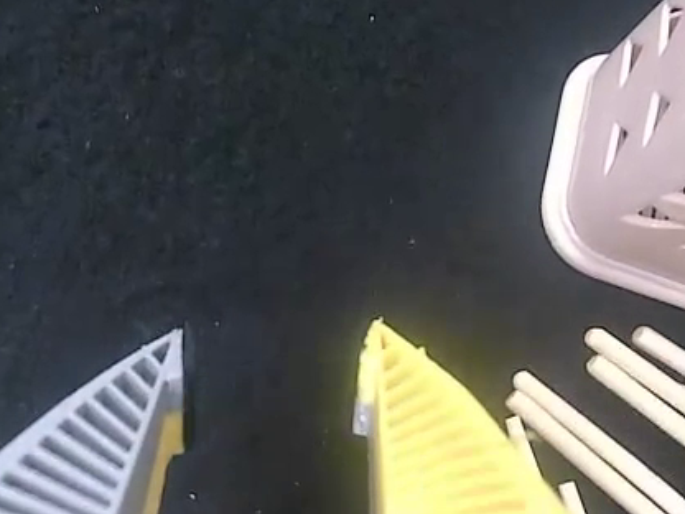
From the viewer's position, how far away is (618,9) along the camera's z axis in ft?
0.82

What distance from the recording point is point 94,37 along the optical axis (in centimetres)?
20.2

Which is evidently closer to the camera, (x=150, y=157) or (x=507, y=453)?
(x=507, y=453)

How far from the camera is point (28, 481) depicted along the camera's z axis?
9.0cm

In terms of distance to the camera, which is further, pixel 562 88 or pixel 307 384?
pixel 562 88

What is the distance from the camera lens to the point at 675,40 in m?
0.18

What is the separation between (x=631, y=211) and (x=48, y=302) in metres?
0.14

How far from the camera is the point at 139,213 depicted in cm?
19.0

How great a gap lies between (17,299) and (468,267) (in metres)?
0.12

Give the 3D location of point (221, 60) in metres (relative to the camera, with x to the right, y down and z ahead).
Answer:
(-0.034, -0.056, 0.210)

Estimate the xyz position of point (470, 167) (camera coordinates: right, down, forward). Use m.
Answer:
(0.036, -0.026, 0.218)

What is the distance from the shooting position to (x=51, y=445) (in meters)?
0.10

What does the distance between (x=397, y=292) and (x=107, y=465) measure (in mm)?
116

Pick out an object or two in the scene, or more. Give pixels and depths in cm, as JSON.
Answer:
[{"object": "chopsticks", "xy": [684, 424], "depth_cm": 20.4}]

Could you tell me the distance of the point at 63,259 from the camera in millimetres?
181

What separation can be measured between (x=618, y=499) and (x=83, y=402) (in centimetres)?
14.4

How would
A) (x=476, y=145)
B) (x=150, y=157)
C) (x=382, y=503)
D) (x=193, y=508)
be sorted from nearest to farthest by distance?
(x=382, y=503), (x=193, y=508), (x=150, y=157), (x=476, y=145)

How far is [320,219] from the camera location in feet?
0.66
